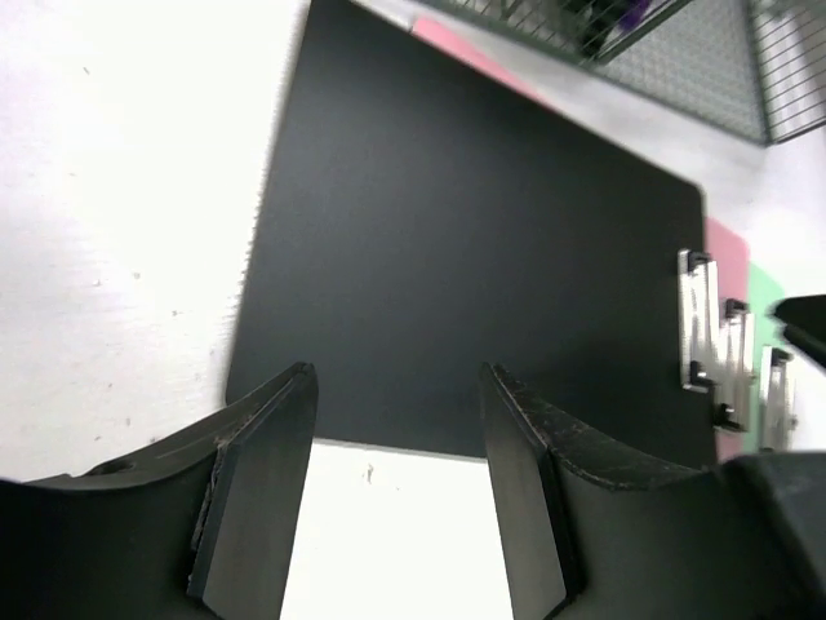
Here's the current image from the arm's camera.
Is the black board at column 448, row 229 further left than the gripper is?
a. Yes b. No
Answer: b
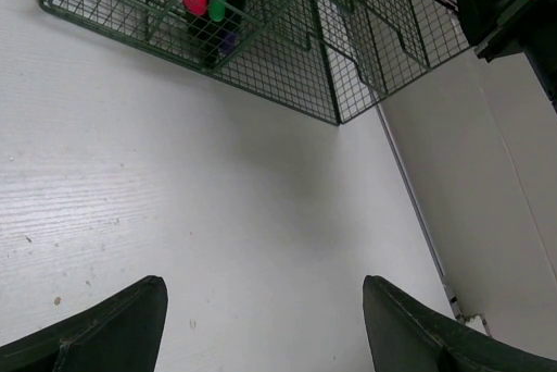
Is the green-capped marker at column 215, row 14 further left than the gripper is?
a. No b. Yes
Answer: b
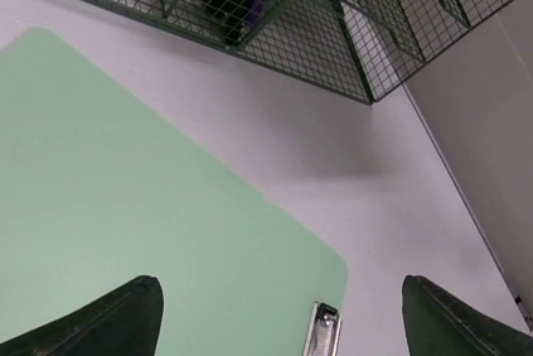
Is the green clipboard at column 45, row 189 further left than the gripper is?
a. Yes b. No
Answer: a
